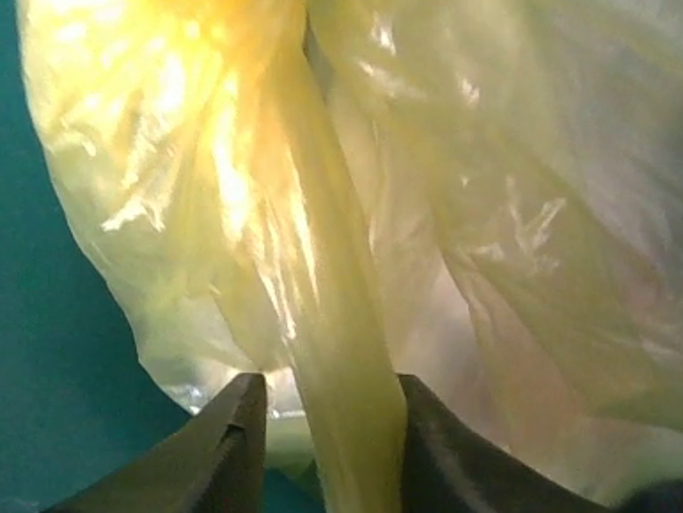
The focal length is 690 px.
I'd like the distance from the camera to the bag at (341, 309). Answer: 11.8 centimeters
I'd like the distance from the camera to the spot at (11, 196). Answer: 18.5 centimeters
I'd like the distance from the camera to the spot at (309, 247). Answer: 11.7 centimeters
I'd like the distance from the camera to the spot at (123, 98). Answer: 12.6 centimeters
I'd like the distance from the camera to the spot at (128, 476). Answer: 8.7 centimeters
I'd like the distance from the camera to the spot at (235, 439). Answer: 10.5 centimeters
